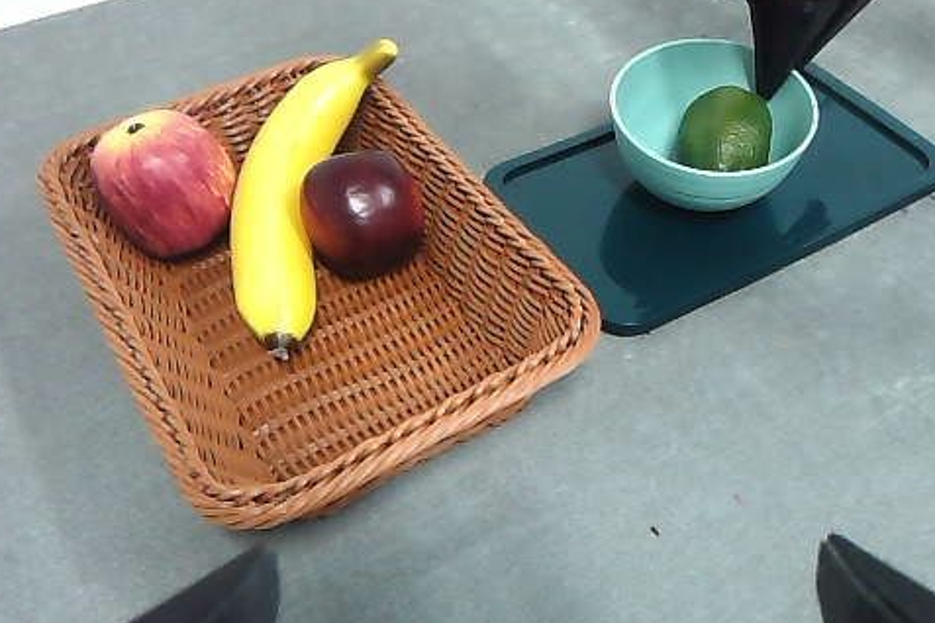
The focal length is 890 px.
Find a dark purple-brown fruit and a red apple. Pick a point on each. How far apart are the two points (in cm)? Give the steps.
Dark purple-brown fruit: pixel (363, 210), depth: about 45.9 cm
Red apple: pixel (161, 179), depth: about 46.3 cm
Gap in the image plane: about 10.6 cm
Depth gap = 46.3 - 45.9 = 0.4 cm
Straight-line distance = sqrt(gap in the image plane^2 + depth gap^2) = sqrt(10.6^2 + 0.4^2) = 10.6 cm
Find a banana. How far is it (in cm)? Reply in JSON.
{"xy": [285, 175], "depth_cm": 48.9}
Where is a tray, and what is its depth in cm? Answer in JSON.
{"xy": [694, 255], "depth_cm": 52.1}
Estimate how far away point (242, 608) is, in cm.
10.9
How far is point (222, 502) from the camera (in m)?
0.348
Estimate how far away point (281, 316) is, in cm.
44.0
